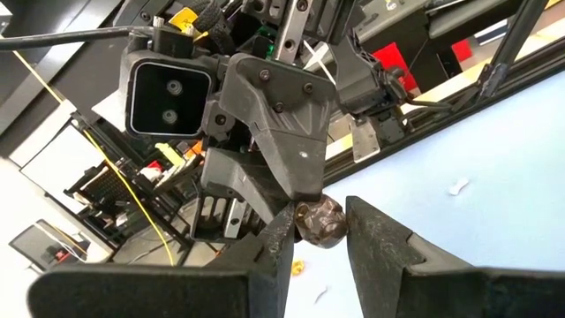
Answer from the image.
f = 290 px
Depth of the surface at (69, 166) from the viewer?
A: 588.0 inches B: 143.6 inches C: 71.0 inches D: 290.6 inches
B
Depth of the surface at (74, 196) from the viewer?
A: 149.2 inches B: 51.3 inches C: 30.1 inches D: 87.5 inches
D
Depth of the surface at (245, 181) from the viewer?
A: 5.5 inches B: 11.5 inches
A
Depth of the surface at (320, 277) from the viewer?
A: 14.9 inches B: 24.1 inches
A
Depth of the surface at (39, 169) from the viewer?
A: 384.5 inches B: 235.7 inches C: 144.4 inches D: 627.3 inches
C
Depth of the surface at (62, 288) from the viewer?
A: 1.4 inches B: 0.9 inches C: 2.9 inches D: 2.0 inches
A
